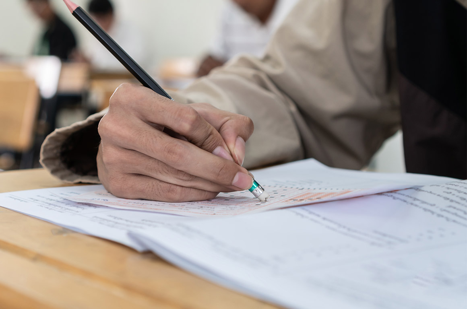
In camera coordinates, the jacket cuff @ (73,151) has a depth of 18 inches.
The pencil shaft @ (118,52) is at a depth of 15 inches.
